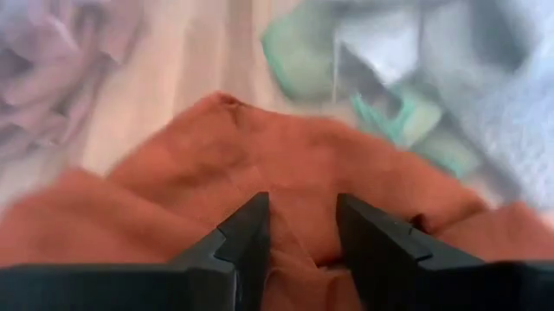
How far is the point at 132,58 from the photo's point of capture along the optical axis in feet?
0.995

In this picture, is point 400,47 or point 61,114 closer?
point 400,47

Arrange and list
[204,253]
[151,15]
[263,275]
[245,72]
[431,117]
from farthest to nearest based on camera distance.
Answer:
[151,15]
[245,72]
[431,117]
[263,275]
[204,253]

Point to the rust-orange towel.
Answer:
[303,193]

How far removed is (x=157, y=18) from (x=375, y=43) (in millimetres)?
265

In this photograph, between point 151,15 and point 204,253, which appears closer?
point 204,253

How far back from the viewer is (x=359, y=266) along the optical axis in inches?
3.42

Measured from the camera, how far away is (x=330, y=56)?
205 mm

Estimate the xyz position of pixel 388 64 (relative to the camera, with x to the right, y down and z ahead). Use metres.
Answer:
(0.068, -0.059, 0.175)

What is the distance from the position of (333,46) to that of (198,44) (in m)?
0.155

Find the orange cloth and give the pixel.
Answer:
(286, 164)

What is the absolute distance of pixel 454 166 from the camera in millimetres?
172

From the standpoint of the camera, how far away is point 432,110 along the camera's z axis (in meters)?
0.164

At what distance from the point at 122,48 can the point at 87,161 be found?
139 millimetres

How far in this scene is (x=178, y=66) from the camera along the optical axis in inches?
11.04

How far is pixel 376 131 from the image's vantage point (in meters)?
0.185

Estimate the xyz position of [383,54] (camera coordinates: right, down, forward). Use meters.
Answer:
(0.065, -0.065, 0.174)

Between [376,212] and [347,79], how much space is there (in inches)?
5.62

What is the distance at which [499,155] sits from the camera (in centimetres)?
16.1
